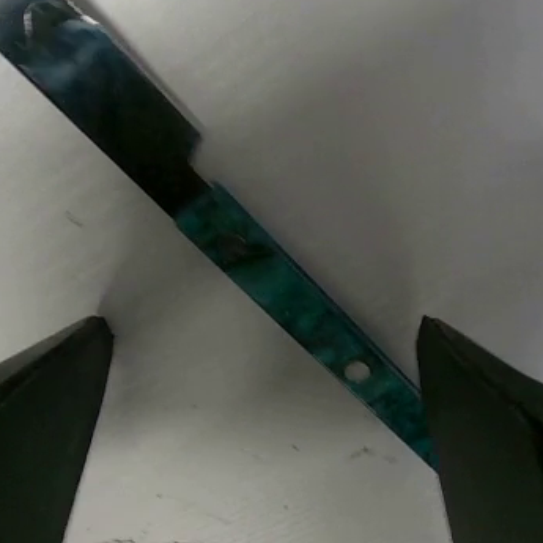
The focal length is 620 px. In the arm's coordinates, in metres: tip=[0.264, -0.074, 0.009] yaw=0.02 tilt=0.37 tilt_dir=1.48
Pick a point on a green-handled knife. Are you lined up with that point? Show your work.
Green-handled knife: pixel (274, 291)
Spot straight below the gripper: (262, 324)
Offset right in the image ≈ 0.003 m
Offset up in the image ≈ 0.011 m
Image right, in the arm's axes = (cos(yaw), sin(yaw)) = (cos(0.02), sin(0.02)) = (1.000, 0.020)
Image up, in the arm's axes = (-sin(yaw), cos(yaw)) = (-0.020, 1.000)
Move = offset right × image right + offset up × image up = 0.003 × (1.000, 0.020) + 0.011 × (-0.020, 1.000) = (0.003, 0.011) m
New position = tip + move = (0.264, -0.074) + (0.003, 0.011) = (0.267, -0.063) m
Length of the move = √(0.003² + 0.011²) = 0.011 m
Lined up (within 0.02 m)? 0.011 < 0.02, so yes
